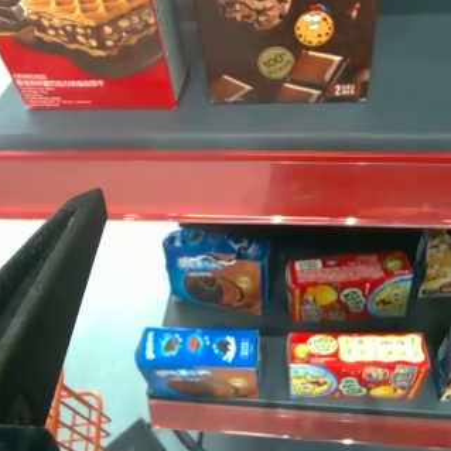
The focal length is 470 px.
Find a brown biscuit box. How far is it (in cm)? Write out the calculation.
Pixel: (286, 26)
Opposite edges: (201, 39), (373, 39)
Size in pixels = 373 − 201 = 172 px
True size ≈ 8.8 cm
Depth = focal length × true size / size in pixels = 470 × 8.8 / 172 = 24.0 cm
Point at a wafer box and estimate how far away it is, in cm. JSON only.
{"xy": [82, 30], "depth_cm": 24.2}
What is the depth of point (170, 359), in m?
0.522
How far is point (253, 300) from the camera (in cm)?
63.2
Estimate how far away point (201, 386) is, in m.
0.546
